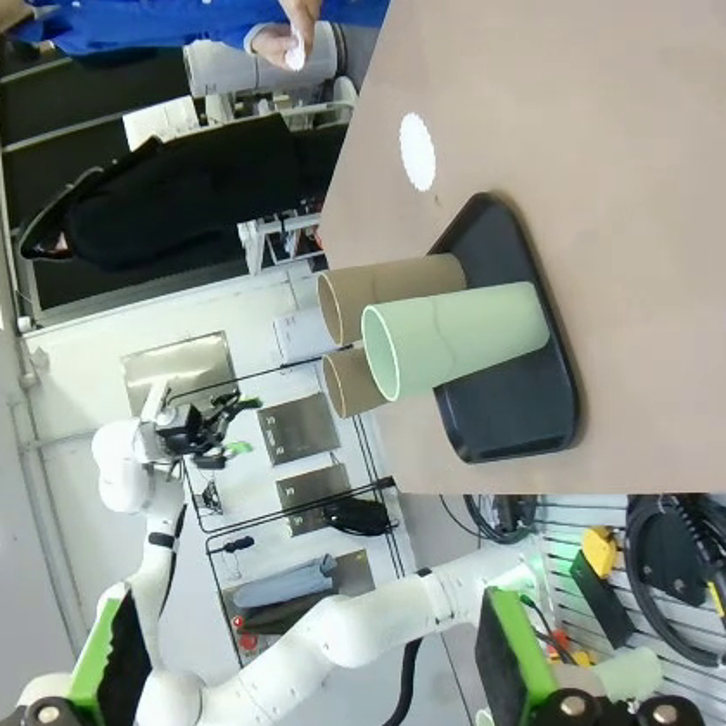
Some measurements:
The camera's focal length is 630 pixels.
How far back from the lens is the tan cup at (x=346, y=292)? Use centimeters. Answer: 65.1
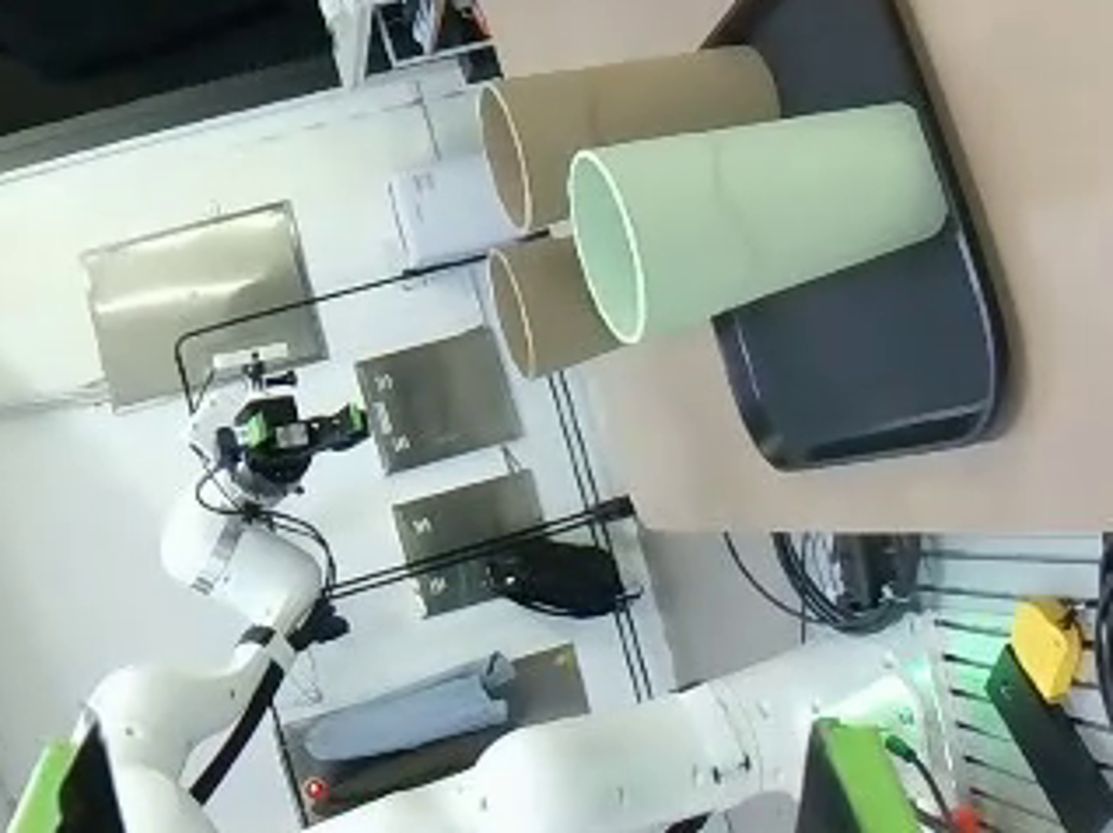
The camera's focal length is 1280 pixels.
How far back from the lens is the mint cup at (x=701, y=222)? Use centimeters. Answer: 51.0
